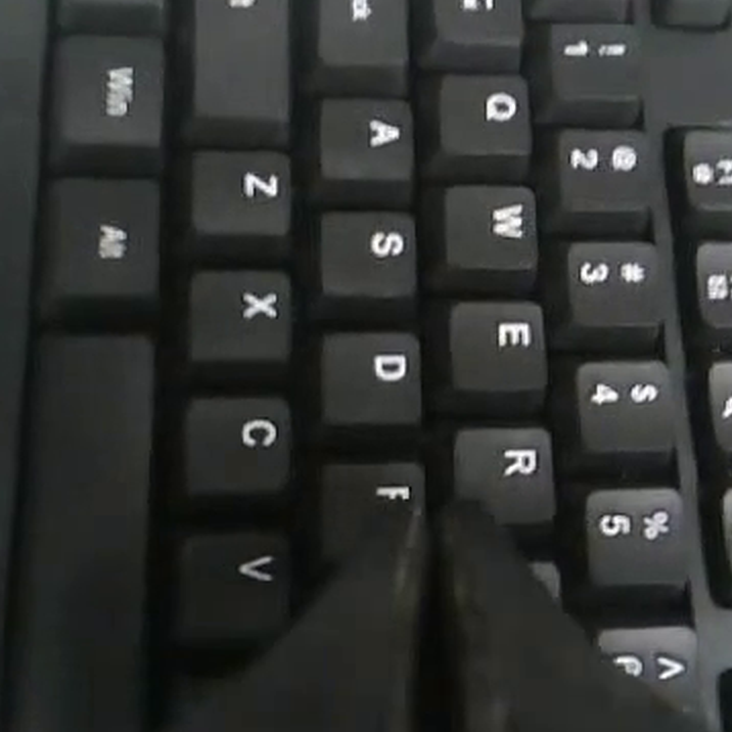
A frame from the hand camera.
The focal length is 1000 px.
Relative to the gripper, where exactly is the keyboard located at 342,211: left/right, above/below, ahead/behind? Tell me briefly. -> Shift 1.3cm left, 3.8cm up and 5.1cm forward.
